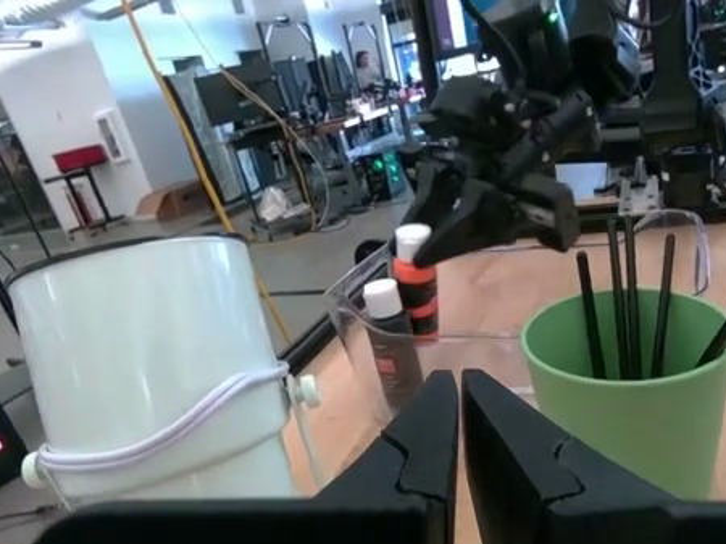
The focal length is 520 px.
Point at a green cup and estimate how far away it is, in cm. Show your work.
Pixel: (649, 420)
Opposite edges: (529, 368), (722, 404)
Apparent size = √((722 − 529)² + (404 − 368)²) = 196 px
Physical size ≈ 7.3 cm
Distance from the camera = focal length × physical size / apparent size = 520 × 7.3 / 196 = 19.4 cm
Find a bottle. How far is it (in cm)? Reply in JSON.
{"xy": [397, 365], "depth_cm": 36.9}
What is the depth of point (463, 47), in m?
1.174
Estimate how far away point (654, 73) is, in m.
0.597
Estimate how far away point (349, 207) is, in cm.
478.5
